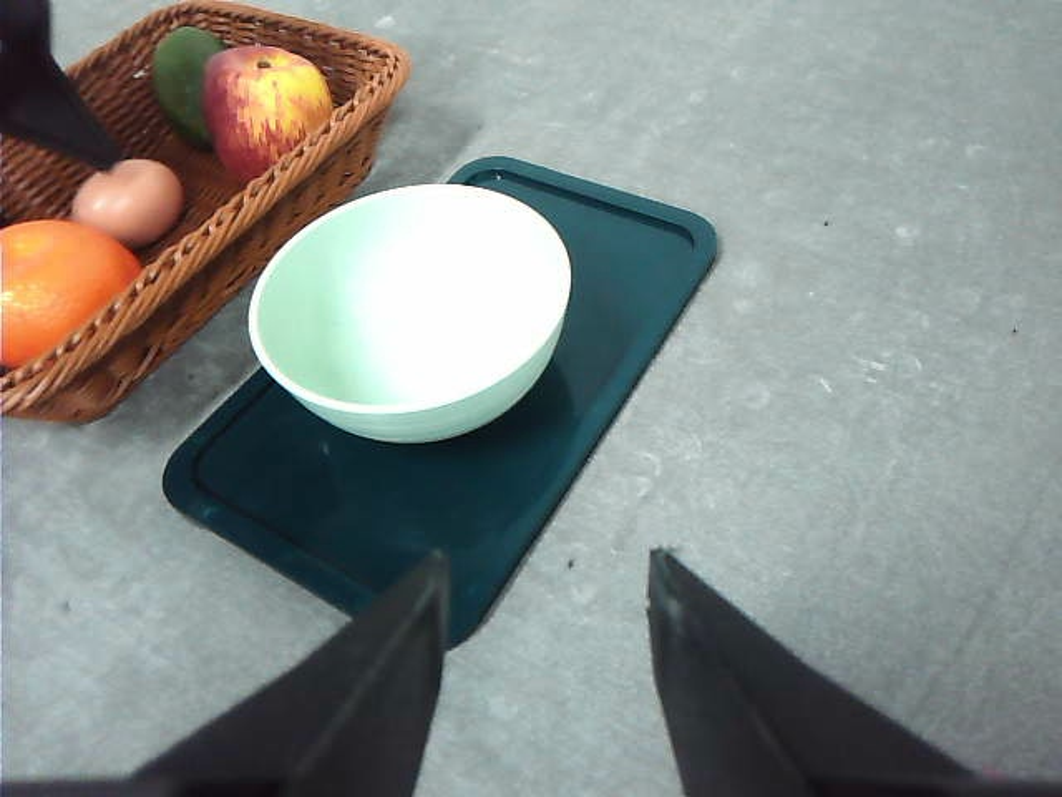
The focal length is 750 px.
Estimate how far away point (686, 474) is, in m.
0.322
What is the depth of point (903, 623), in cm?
27.8
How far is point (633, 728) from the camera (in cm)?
26.3
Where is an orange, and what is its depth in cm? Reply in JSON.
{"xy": [63, 269], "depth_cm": 33.0}
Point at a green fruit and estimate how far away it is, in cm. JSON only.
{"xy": [183, 53], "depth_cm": 43.9}
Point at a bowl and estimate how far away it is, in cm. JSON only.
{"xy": [407, 314], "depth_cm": 36.6}
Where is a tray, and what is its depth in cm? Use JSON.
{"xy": [341, 510], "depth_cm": 32.0}
